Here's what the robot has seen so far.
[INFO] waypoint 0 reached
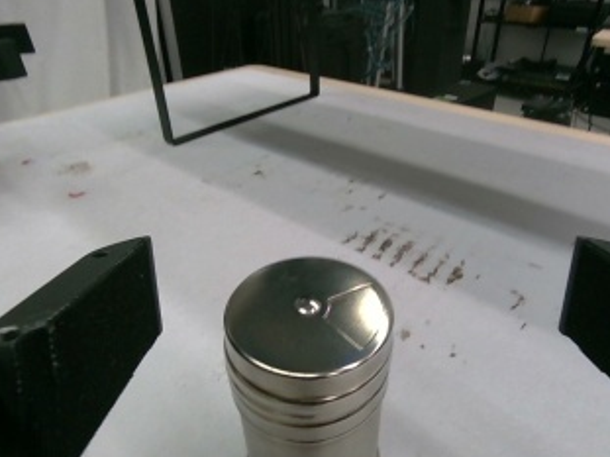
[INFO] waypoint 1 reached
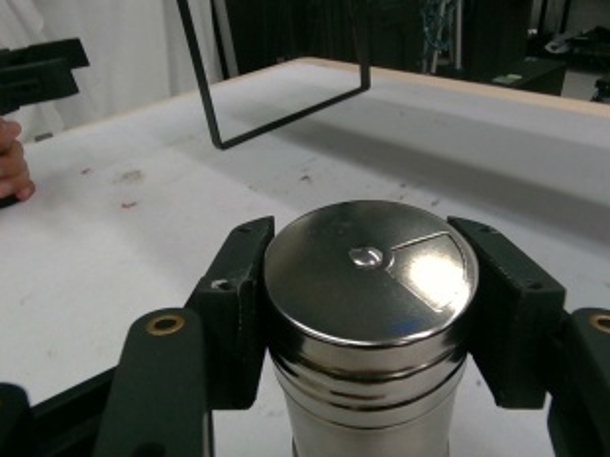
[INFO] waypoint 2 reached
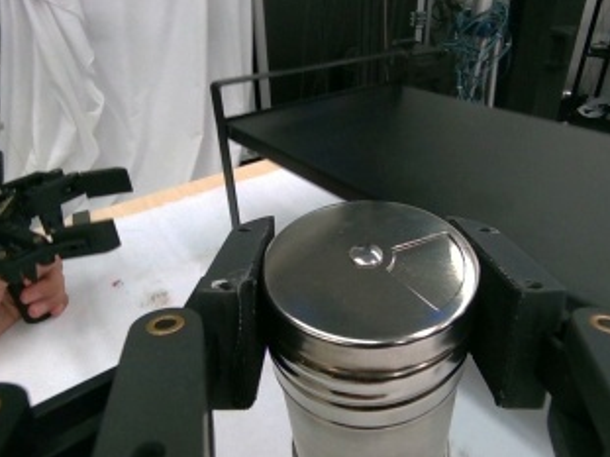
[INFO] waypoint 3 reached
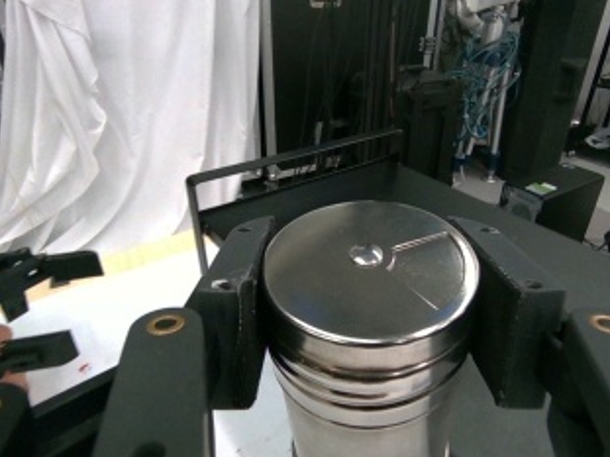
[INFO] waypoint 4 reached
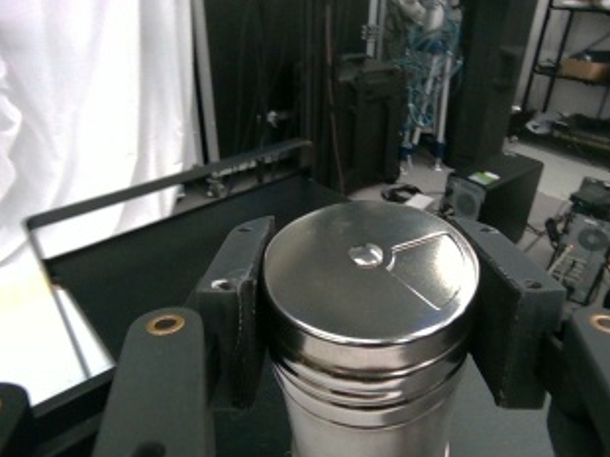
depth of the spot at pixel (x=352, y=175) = 2006 millimetres
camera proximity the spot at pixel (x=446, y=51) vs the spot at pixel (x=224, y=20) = the spot at pixel (x=224, y=20)
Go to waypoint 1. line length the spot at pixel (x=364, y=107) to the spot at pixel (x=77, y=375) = 367 millimetres
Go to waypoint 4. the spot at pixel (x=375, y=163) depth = 2083 millimetres
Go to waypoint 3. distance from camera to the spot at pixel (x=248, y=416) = 344 millimetres
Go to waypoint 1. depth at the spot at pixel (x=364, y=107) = 457 millimetres
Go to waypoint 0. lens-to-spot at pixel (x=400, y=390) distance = 171 millimetres
